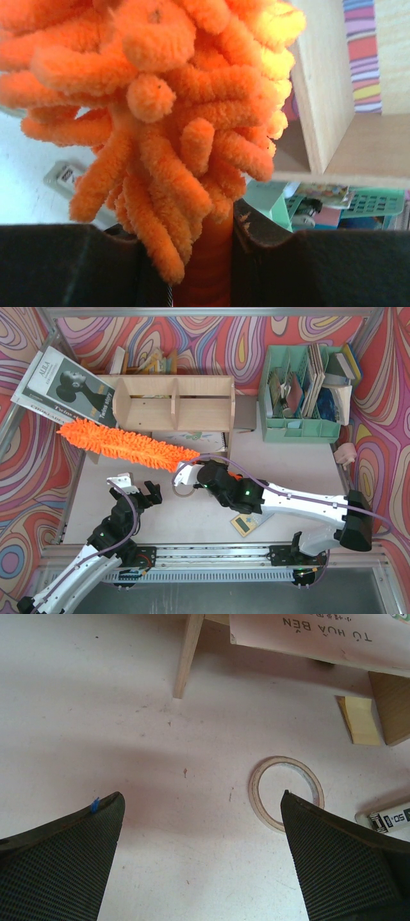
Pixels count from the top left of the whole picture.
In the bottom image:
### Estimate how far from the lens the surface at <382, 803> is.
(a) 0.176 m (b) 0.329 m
b

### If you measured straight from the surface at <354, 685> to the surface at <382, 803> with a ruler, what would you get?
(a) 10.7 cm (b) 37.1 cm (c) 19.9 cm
c

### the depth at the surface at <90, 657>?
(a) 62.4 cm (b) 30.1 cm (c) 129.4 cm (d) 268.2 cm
b

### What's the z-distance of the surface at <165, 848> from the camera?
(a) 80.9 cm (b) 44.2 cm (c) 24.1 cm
c

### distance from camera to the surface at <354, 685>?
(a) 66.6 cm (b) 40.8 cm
b

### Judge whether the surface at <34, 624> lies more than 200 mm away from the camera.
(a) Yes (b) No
a

